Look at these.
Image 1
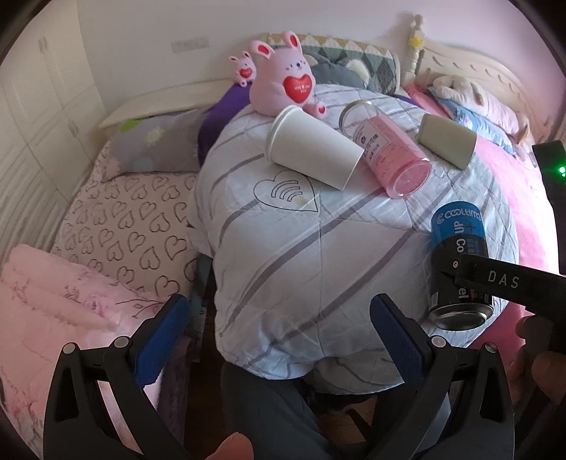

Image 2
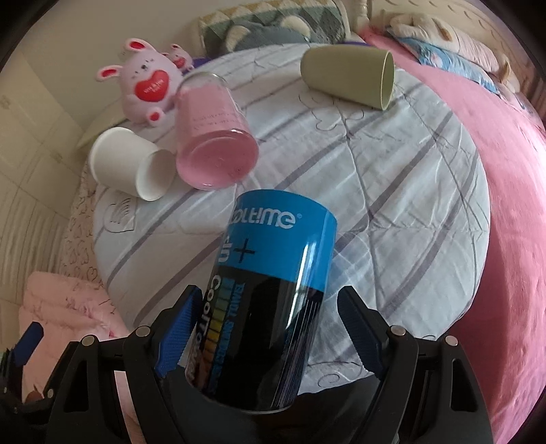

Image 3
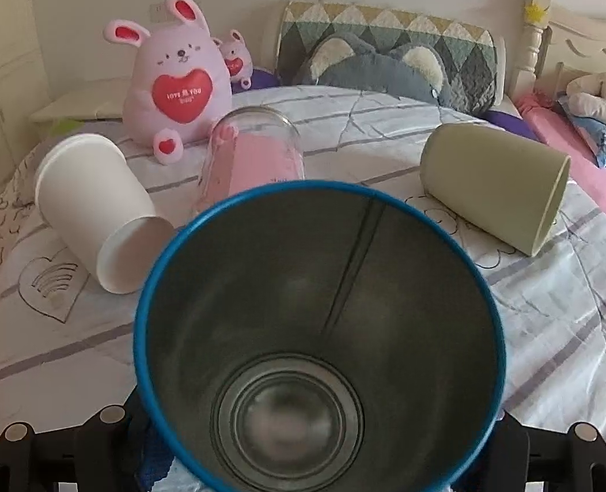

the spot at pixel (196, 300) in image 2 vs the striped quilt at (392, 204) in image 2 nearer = the spot at pixel (196, 300) in image 2
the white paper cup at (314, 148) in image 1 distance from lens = 20.5 centimeters
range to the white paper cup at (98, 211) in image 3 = 16.8 centimeters
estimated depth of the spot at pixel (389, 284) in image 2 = 12.8 centimeters
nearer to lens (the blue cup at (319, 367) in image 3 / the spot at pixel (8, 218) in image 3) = the blue cup at (319, 367) in image 3
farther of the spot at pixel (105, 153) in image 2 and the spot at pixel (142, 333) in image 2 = the spot at pixel (105, 153) in image 2
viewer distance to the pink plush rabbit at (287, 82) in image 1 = 27.9 centimeters
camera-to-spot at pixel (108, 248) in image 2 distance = 18.9 centimeters
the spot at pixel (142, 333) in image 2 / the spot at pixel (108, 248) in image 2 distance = 18.0 centimeters
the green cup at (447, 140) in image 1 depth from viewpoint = 25.7 centimeters
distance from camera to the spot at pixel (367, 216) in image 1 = 21.6 centimeters
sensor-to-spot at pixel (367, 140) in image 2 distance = 17.8 centimeters
